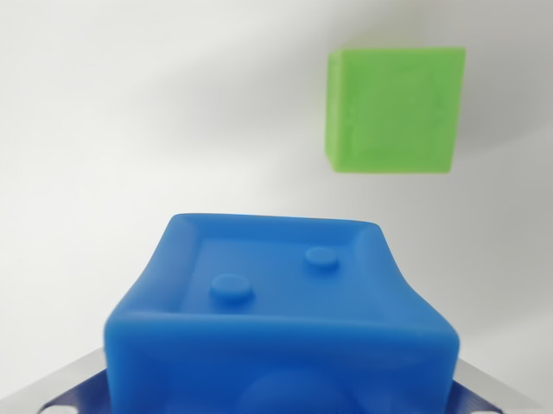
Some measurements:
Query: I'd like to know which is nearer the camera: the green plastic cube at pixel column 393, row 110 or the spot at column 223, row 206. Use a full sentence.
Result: From the camera's viewpoint, the closer of the green plastic cube at pixel column 393, row 110 and the spot at column 223, row 206 is the green plastic cube at pixel column 393, row 110.
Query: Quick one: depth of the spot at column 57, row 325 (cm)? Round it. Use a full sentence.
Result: The spot at column 57, row 325 lies at roughly 29 centimetres from the camera.
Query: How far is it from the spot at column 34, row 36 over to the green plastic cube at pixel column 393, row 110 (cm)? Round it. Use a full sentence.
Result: The distance from the spot at column 34, row 36 to the green plastic cube at pixel column 393, row 110 is 19 centimetres.
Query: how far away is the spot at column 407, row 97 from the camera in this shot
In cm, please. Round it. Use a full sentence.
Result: The camera is separated from the spot at column 407, row 97 by 19 centimetres.
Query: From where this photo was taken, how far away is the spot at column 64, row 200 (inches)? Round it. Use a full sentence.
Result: From the lens, the spot at column 64, row 200 is about 10 inches away.
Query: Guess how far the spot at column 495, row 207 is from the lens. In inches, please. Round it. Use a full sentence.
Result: The spot at column 495, row 207 is at a depth of 10 inches.
